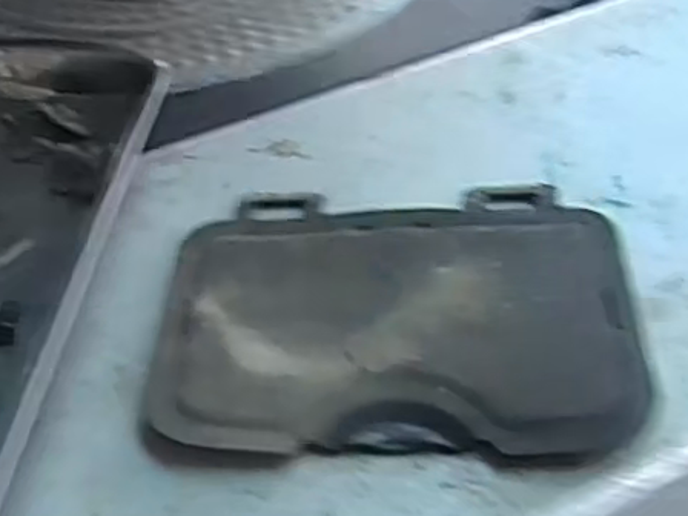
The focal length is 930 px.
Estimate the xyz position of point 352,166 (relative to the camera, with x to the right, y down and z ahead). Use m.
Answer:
(0.003, -0.035, 0.355)

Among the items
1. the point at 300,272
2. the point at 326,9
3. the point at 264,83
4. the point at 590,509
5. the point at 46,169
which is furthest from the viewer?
the point at 326,9

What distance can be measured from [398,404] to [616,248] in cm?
9.5

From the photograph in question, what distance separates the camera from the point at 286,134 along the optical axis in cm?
37.2

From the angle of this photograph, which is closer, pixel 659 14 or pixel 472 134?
pixel 472 134

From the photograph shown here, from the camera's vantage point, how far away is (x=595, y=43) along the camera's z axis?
403mm

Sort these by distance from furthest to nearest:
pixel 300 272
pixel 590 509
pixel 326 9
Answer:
pixel 326 9 → pixel 300 272 → pixel 590 509

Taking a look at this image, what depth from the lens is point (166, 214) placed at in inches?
13.42

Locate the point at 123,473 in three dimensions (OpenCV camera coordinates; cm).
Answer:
(-6.3, 6.2, 26.8)

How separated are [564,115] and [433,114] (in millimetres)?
52

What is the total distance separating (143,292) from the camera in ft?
1.042

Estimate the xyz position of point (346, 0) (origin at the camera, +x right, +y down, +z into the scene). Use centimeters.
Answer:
(0.1, -12.3, 44.6)

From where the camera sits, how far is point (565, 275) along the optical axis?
0.299m

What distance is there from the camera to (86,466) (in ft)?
0.884

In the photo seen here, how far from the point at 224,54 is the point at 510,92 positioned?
5.08 inches

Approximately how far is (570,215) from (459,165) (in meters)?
0.050

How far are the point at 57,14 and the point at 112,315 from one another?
0.681 ft

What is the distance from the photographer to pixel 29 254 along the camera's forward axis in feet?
1.019

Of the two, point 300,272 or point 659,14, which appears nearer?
point 300,272

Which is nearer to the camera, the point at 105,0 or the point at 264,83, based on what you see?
the point at 264,83

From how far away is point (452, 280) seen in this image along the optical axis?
0.301 meters

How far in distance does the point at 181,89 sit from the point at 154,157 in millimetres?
50

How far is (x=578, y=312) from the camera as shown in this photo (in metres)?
0.288
